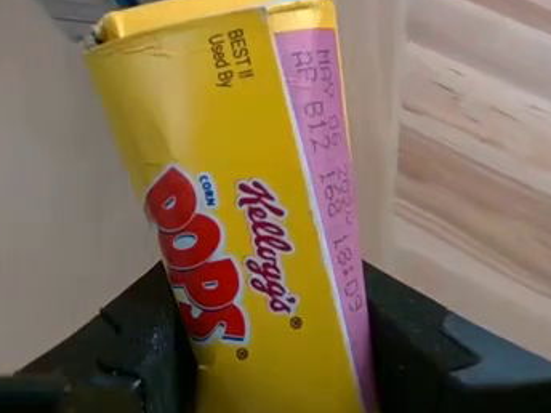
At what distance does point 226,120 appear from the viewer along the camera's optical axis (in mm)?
67

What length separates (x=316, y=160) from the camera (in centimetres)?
7.0

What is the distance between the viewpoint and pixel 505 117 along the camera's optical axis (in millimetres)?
376

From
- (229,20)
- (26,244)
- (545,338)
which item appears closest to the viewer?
(229,20)

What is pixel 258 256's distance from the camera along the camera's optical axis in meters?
0.072

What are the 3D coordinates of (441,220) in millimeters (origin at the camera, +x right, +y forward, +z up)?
(112, 372, -9)

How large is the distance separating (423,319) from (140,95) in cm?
5.0

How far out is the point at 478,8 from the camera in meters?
0.378

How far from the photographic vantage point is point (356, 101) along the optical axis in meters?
0.236

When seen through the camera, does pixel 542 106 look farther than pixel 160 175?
Yes

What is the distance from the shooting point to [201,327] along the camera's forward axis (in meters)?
0.077

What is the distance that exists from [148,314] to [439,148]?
0.333 metres

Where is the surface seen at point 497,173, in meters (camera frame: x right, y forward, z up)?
(0.150, 0.374, 0.023)

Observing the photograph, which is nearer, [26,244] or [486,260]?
[26,244]

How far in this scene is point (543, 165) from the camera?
1.231 ft

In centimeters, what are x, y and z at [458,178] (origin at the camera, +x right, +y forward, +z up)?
(12.4, 37.4, 2.0)

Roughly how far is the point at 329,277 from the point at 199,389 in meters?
0.027

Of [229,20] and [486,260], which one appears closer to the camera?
[229,20]

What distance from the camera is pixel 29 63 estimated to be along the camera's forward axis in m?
0.231

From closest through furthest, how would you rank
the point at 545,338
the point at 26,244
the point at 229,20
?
the point at 229,20, the point at 26,244, the point at 545,338

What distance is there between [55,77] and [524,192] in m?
0.310

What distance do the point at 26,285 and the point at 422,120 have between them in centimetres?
27.7

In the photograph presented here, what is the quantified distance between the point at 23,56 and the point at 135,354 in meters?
0.216
